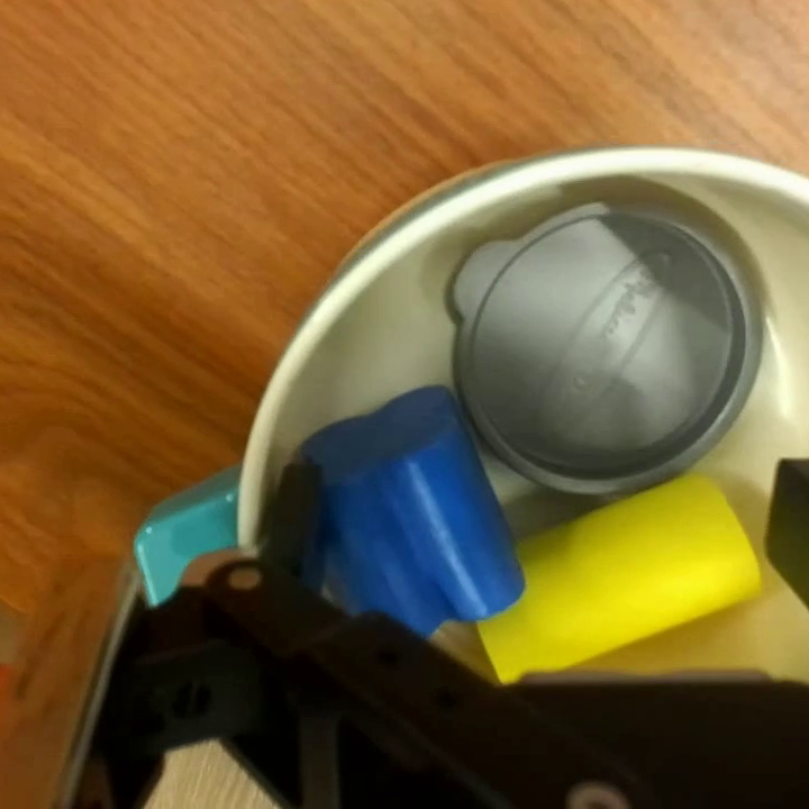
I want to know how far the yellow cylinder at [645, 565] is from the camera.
17.0 cm from the camera.
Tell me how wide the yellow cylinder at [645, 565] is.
About 2.7 cm, judging by the image.
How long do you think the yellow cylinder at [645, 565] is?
Approximately 5.8 cm.
